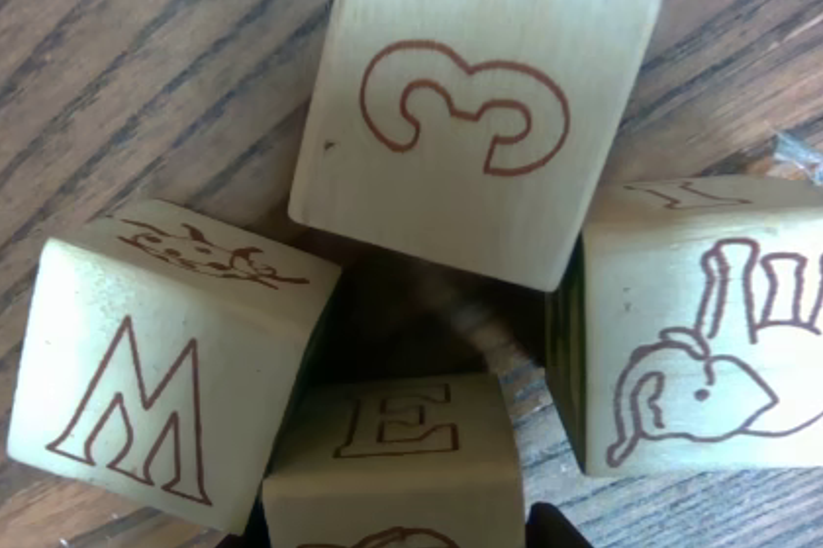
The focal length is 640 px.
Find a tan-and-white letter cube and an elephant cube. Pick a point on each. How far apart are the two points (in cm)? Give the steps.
Tan-and-white letter cube: pixel (177, 302), depth ~ 6.9 cm
Elephant cube: pixel (722, 300), depth ~ 6.5 cm
Gap in the image plane ~ 5.7 cm
Depth gap = 6.9 - 6.5 = 0.4 cm
Total distance = sqrt(gap in the image plane**2 + depth gap**2) = sqrt(5.7**2 + 0.4**2) = 5.7 cm
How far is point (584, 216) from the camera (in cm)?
6.4
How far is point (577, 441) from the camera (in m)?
0.075
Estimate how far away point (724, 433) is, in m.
0.069
